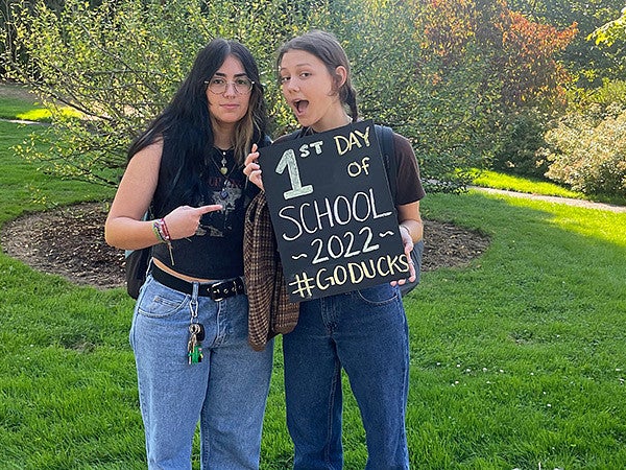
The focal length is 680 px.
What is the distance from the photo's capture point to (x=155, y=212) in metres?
2.22

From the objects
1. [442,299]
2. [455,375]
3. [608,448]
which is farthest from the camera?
[442,299]

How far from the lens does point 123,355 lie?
14.5 feet

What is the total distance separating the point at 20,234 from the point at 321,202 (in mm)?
6026

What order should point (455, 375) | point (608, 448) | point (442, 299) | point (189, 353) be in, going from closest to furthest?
point (189, 353) → point (608, 448) → point (455, 375) → point (442, 299)

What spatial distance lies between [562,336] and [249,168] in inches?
149

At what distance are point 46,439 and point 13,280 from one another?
280 centimetres

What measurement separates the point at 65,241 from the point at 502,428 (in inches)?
201

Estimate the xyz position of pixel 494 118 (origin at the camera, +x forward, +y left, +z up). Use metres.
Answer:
(14.92, -3.91, 2.52)

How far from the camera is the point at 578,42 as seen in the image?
77.7ft

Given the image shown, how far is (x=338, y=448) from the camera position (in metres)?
2.66

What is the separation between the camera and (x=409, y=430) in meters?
3.65

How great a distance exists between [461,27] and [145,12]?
1107 cm

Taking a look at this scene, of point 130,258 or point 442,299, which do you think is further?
point 442,299

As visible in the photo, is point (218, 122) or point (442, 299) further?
point (442, 299)

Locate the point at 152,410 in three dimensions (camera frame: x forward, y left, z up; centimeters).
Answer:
(222, 53, -58)

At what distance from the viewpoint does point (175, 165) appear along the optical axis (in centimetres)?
213

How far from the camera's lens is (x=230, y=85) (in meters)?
2.18

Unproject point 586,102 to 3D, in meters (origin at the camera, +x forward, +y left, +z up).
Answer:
(19.50, -7.69, 3.71)

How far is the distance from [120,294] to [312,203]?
3851 mm

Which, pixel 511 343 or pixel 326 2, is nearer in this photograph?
pixel 511 343

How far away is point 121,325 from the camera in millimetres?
4959

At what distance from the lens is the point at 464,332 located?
514 cm
